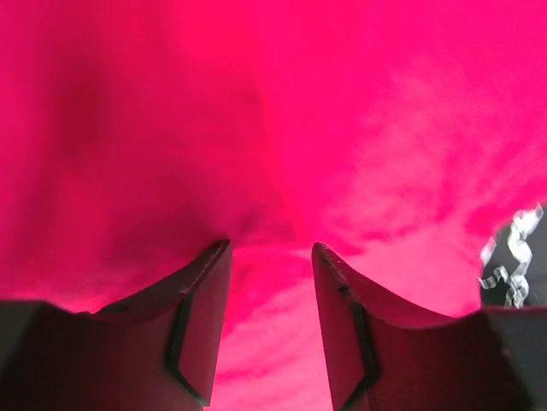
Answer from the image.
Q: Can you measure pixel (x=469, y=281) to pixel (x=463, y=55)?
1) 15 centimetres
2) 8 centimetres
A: 1
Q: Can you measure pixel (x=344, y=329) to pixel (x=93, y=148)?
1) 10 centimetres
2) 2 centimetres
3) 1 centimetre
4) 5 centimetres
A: 1
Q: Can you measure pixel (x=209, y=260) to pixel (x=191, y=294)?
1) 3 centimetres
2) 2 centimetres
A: 1
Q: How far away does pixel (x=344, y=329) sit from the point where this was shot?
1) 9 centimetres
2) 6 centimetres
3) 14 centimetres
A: 1
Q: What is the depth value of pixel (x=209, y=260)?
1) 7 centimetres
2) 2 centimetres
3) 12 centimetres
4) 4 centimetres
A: 3
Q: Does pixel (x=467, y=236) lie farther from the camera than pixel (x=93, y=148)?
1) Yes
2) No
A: 1
